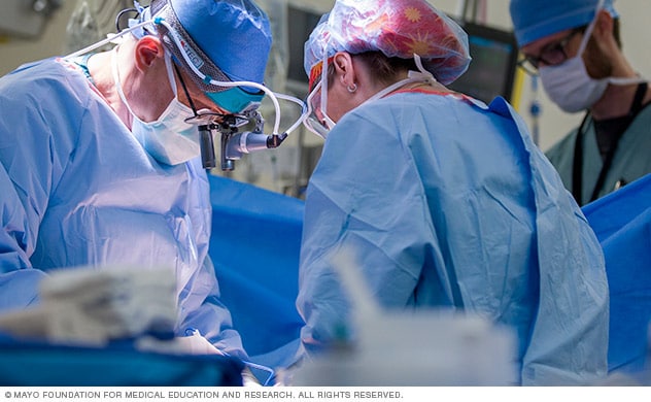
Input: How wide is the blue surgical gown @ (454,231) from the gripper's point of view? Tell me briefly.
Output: Just about 0.53 metres.
